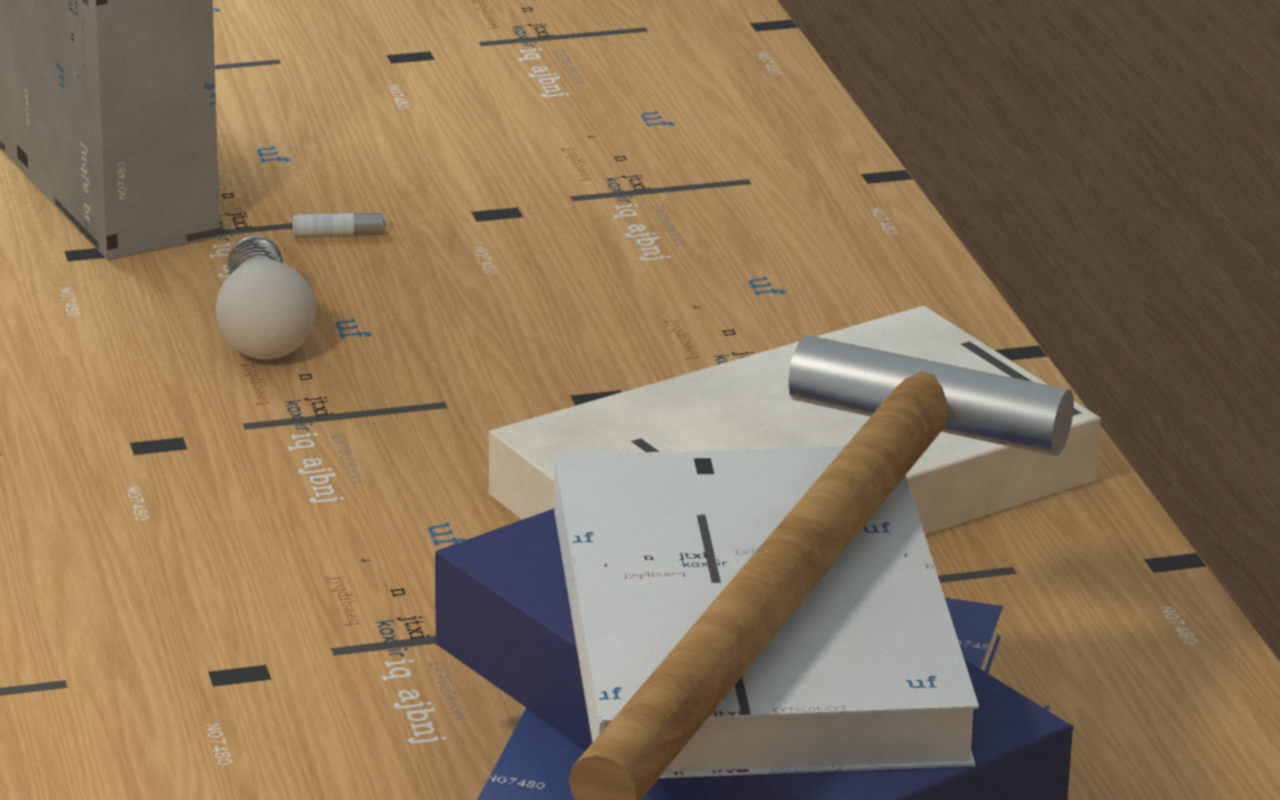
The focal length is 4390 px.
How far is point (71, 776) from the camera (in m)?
1.70
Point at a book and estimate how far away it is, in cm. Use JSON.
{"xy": [823, 667], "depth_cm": 157.2}
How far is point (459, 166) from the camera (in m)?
2.21
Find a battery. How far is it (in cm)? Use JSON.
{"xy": [338, 224], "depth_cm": 213.3}
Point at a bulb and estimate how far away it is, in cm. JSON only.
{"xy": [263, 301], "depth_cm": 199.2}
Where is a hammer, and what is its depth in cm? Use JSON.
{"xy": [814, 534], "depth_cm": 161.0}
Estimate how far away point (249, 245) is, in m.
2.05
